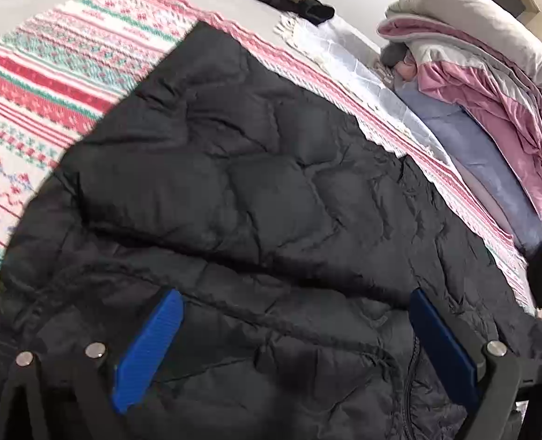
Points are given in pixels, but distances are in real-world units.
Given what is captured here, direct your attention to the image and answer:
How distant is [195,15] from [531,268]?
3.891 feet

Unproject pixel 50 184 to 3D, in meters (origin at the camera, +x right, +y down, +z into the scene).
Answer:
(-0.123, -0.019, 0.123)

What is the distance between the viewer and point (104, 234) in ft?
0.423

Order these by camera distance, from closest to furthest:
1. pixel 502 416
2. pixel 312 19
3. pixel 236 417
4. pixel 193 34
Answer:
pixel 502 416, pixel 236 417, pixel 193 34, pixel 312 19

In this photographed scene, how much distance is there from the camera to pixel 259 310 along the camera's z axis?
145 mm

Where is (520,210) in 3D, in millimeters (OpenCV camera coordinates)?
(743, -27, 615)

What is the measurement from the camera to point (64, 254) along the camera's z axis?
11.3 centimetres

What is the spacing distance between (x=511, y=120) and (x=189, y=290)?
29.43 inches

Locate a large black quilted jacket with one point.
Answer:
(258, 207)

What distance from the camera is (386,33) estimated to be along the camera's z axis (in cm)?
51.6

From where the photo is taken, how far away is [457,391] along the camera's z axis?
5.8 cm

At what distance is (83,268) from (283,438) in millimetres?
130

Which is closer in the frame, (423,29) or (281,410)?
(281,410)

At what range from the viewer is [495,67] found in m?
0.439

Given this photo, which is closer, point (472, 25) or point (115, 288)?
point (115, 288)

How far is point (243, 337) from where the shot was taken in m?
0.136

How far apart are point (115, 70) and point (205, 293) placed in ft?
0.725

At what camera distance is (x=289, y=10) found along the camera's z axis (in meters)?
0.573
